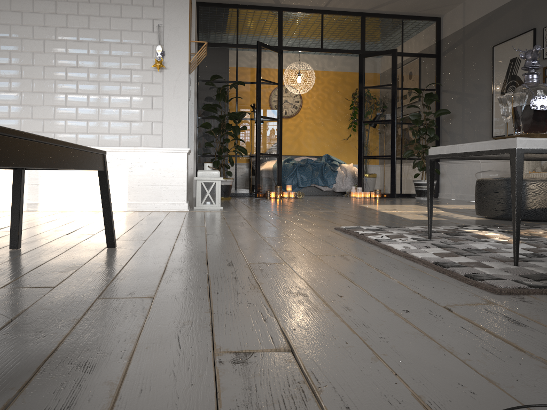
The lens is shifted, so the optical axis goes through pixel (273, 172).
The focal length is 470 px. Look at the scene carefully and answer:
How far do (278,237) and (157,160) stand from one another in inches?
84.5

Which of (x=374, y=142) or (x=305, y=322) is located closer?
(x=305, y=322)

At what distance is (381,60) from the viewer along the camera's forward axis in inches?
293

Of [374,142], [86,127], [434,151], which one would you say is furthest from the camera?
[374,142]

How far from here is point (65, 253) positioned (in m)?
2.07

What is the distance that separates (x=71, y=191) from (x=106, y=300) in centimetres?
332

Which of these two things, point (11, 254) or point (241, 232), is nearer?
point (11, 254)

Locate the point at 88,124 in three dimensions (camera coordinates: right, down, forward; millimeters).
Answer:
(-1689, -440, 4325)

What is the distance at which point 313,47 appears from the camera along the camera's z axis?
24.7 feet

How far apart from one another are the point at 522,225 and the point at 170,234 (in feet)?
8.42

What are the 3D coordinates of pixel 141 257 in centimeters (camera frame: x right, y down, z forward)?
(-56, 36, 201)

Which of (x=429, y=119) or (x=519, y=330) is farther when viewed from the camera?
(x=429, y=119)

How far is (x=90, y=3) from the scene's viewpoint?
433 centimetres

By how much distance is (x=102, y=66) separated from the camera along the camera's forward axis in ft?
14.3

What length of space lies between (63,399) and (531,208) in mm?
3798

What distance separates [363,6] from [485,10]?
1.77 metres

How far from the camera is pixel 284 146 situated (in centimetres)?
1015

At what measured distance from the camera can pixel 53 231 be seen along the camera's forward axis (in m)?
2.81

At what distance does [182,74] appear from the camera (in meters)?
4.45

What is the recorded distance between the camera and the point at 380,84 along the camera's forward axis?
7440mm

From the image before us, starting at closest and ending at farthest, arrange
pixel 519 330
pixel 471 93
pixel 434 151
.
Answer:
pixel 519 330
pixel 434 151
pixel 471 93

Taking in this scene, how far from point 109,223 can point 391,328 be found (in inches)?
59.8

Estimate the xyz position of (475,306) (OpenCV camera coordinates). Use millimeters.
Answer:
(556, 367, 1299)
